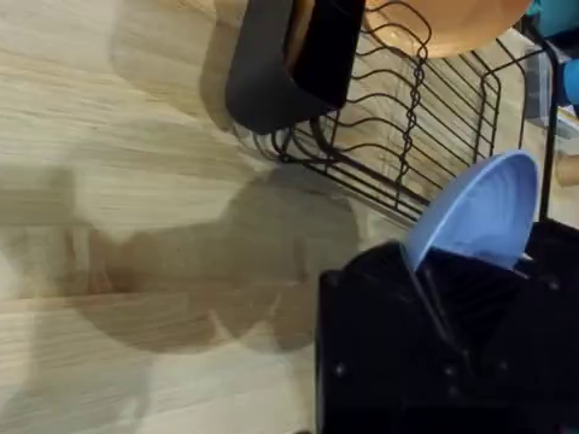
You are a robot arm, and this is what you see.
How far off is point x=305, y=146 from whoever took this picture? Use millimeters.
Approximately 433 millimeters.
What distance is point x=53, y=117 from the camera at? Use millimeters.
Approximately 303 millimeters.
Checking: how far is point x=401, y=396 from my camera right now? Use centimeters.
Approximately 11.2 centimeters.
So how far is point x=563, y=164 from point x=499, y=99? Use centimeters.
Approximately 23.2 centimeters.
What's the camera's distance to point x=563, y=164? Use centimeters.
Approximately 79.9 centimeters.
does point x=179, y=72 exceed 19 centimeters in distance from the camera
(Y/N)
Y.
